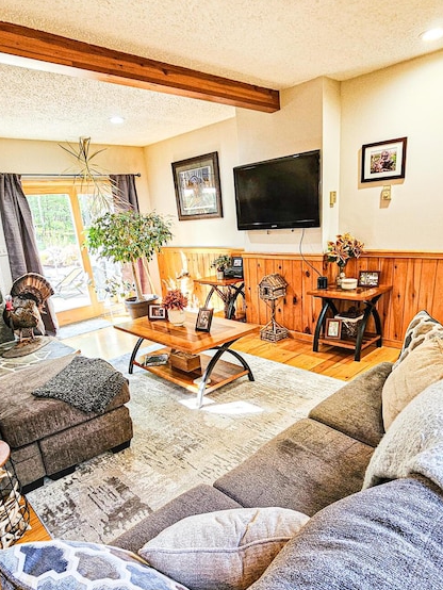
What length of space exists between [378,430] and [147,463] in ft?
4.41

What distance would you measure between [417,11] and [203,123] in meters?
2.88

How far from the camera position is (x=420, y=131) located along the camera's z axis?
3.28 meters

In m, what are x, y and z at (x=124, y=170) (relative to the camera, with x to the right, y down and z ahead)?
(-1.50, -1.86, 6.02)

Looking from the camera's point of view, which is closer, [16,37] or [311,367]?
[16,37]

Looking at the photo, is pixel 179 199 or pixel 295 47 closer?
pixel 295 47

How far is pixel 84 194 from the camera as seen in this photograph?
5655 mm

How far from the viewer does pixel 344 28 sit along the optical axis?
2612mm

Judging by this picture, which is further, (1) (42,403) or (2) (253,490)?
(1) (42,403)

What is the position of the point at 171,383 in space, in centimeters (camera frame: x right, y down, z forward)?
(-44, 80, 320)

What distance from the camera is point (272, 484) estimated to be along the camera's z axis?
1.24m

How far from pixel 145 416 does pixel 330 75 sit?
10.8 feet

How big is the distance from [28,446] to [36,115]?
336 centimetres

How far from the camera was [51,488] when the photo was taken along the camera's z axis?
197 cm

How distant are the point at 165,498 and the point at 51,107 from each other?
3.62 meters

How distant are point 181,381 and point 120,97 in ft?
8.69

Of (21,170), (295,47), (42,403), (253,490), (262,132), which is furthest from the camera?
(21,170)

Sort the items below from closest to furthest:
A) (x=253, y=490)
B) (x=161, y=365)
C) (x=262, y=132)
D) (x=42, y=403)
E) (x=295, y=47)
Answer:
(x=253, y=490), (x=42, y=403), (x=295, y=47), (x=161, y=365), (x=262, y=132)

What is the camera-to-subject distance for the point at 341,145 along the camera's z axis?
148 inches

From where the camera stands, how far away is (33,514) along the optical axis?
1799 millimetres

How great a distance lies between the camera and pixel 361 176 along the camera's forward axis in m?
3.67

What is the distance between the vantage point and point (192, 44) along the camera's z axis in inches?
107

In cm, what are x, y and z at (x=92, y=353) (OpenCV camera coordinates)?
(-150, 70, 428)
